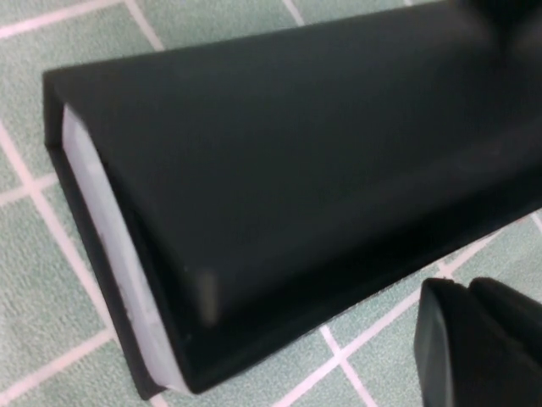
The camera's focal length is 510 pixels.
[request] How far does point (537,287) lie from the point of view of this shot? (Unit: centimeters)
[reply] roughly 20.3 cm
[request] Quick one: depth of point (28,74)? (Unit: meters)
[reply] roughly 0.142 m
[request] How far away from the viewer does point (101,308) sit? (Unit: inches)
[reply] roughly 5.4 in
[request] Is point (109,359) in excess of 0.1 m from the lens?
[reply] yes
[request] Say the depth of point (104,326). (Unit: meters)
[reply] roughly 0.136 m
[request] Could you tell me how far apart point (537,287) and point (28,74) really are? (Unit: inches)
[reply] roughly 7.7 in
